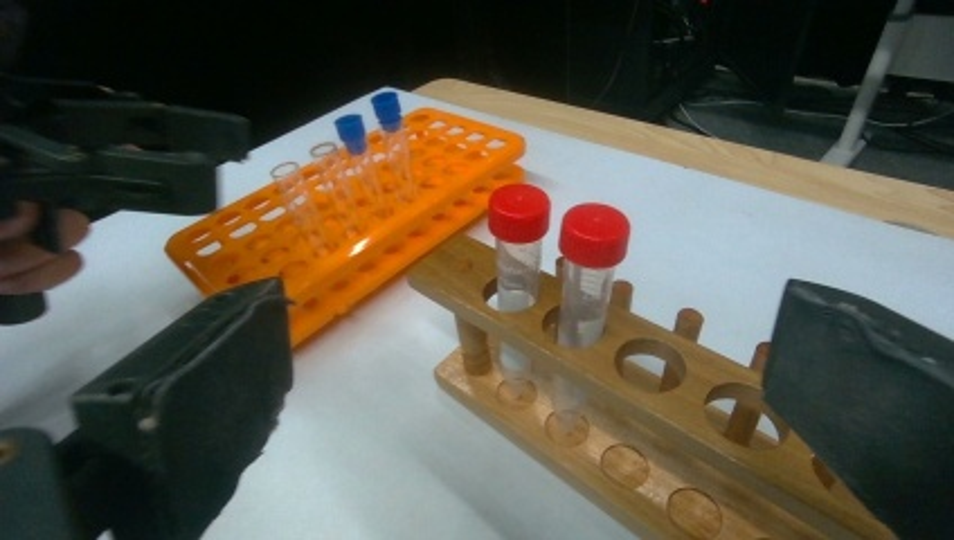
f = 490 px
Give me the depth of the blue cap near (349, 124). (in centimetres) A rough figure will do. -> Approximately 27 cm.
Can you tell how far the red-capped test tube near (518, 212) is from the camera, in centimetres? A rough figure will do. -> Approximately 16 cm.
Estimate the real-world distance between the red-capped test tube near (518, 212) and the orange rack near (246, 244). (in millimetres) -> Approximately 224 mm.
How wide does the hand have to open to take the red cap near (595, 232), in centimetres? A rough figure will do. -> Approximately 2 cm.
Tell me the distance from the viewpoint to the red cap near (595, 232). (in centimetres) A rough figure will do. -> Approximately 14 cm.
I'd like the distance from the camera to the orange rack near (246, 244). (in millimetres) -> Approximately 312 mm.
